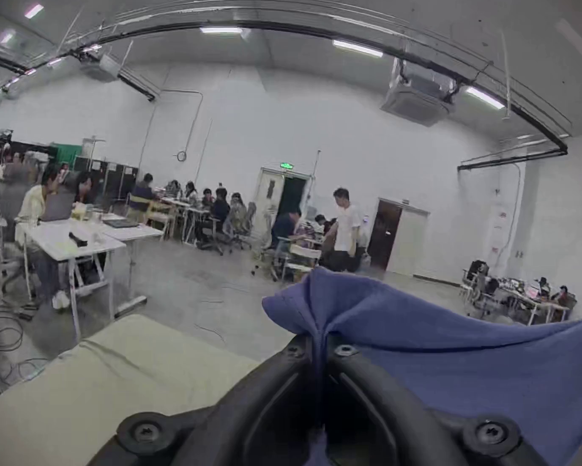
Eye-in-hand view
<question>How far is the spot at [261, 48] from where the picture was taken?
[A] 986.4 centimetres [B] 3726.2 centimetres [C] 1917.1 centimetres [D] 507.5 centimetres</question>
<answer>D</answer>
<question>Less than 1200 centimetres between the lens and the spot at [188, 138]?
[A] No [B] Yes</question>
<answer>B</answer>
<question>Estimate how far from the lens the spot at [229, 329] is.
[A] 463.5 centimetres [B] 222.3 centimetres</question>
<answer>B</answer>
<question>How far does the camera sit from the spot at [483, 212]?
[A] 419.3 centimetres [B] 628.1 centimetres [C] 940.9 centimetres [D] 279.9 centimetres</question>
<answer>B</answer>
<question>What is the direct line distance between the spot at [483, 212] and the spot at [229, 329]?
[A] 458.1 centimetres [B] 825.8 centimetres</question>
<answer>B</answer>
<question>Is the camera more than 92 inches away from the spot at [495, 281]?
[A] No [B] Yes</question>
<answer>B</answer>
